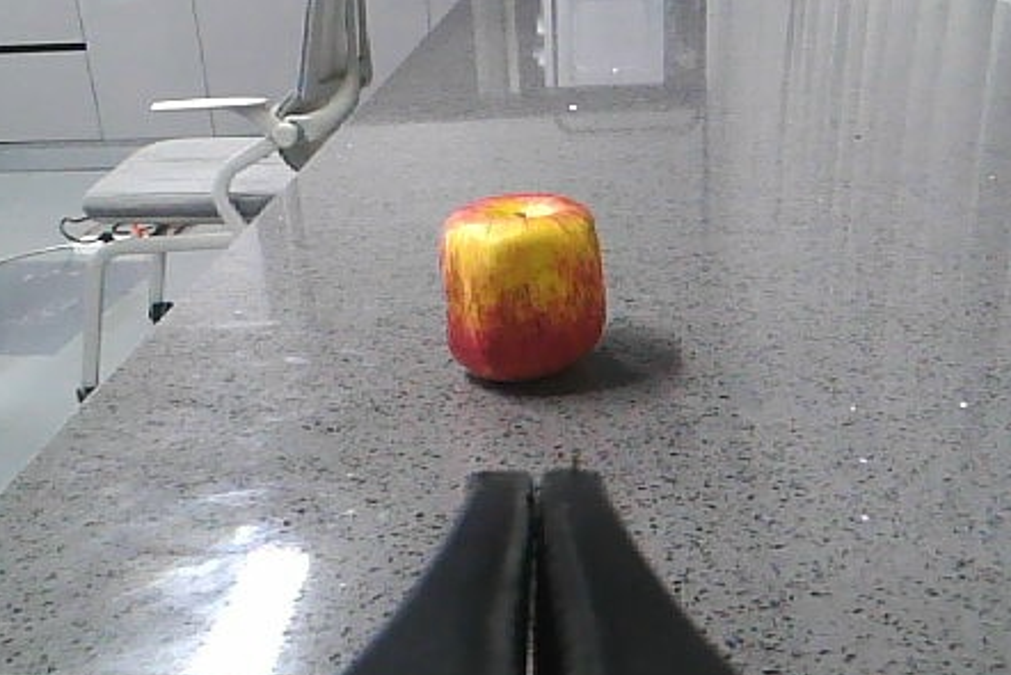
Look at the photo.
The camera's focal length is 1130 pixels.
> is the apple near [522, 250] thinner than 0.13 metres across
Yes.
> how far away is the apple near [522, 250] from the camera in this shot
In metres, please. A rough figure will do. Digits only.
0.42
